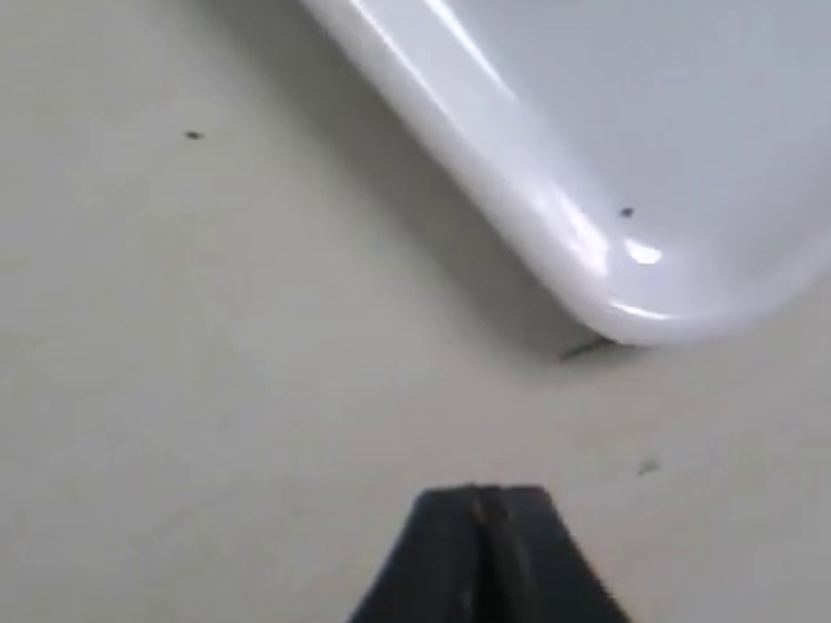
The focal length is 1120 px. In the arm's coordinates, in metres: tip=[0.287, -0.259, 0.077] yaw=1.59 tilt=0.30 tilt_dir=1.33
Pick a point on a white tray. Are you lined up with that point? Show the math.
White tray: pixel (683, 111)
Spot straight below the gripper: (337, 260)
Error right in the image ~ 0.063 m
Error up in the image ~ 0.021 m
Image right, in the arm's axes = (cos(yaw), sin(yaw)) = (cos(1.59), sin(1.59)) = (-0.019, 1.000)
Image up, in the arm's axes = (-sin(yaw), cos(yaw)) = (-1.000, -0.019)
Move = error right * image right + error up * image up = 0.063 * (-0.019, 1.000) + 0.021 * (-1.000, -0.019) = (-0.022, 0.063) m
Target = tip + move = (0.287, -0.259) + (-0.022, 0.063) = (0.265, -0.196) m
Distance to move = sqrt((-0.022)**2 + 0.063**2) = 0.067 m
Lined up (within 0.02 m)? 0.067 >= 0.02, so no
